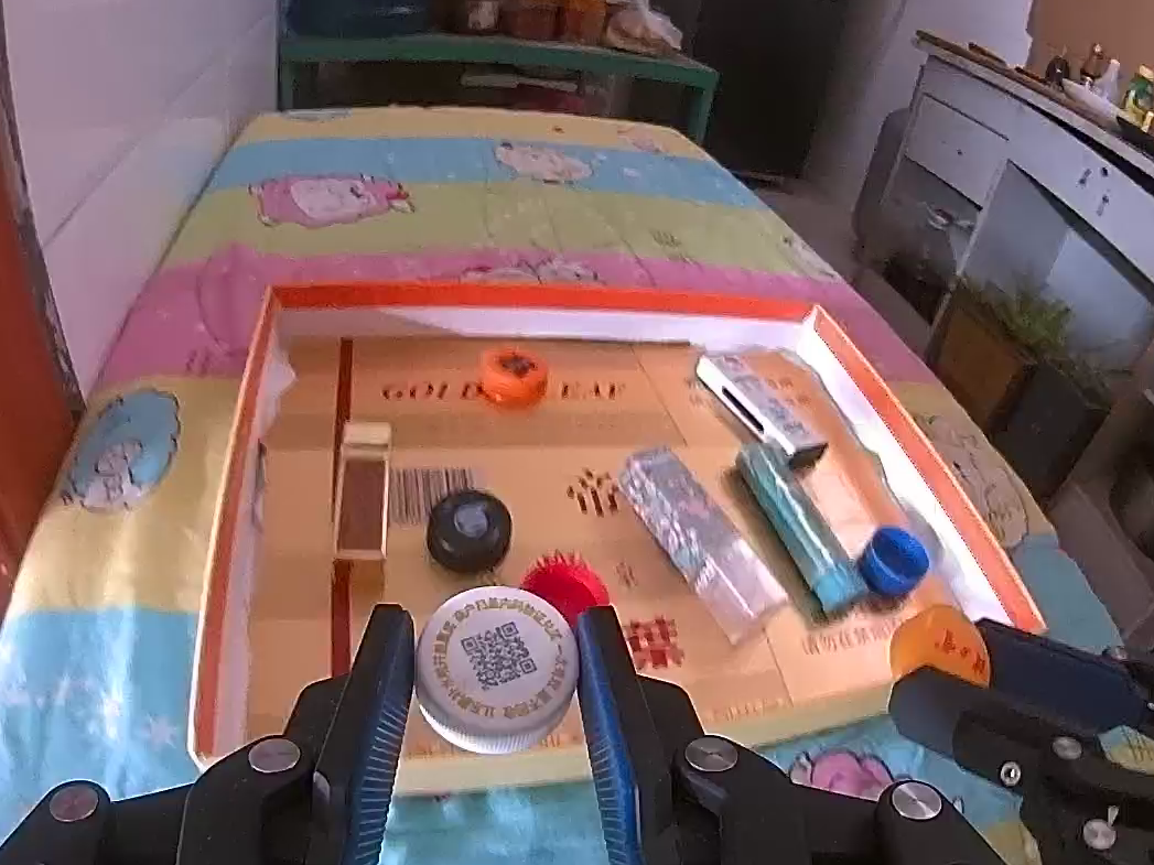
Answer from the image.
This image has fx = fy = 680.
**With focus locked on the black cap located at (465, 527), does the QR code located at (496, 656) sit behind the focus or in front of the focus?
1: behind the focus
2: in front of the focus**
2

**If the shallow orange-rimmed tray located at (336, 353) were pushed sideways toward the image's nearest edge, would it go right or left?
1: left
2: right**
1

